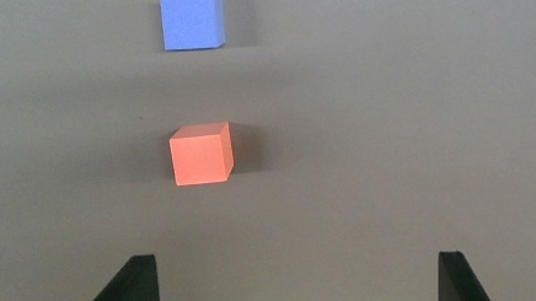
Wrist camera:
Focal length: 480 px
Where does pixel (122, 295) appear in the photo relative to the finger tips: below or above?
In the photo, pixel (122, 295) is below the finger tips.
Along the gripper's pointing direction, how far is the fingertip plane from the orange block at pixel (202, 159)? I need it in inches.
About 16.0 in along the axis.
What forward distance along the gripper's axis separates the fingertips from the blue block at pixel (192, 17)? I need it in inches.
The blue block at pixel (192, 17) is 15.5 in ahead.
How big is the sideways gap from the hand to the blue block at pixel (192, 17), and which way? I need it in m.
Should be 0.143 m left.
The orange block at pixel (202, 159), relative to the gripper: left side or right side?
Looks like left.
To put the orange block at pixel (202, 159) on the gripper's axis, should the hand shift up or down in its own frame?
To aim directly at the orange block at pixel (202, 159), the end effector must shift, in its own frame, down.
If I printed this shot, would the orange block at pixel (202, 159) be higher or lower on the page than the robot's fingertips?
The orange block at pixel (202, 159) is higher in the shot.
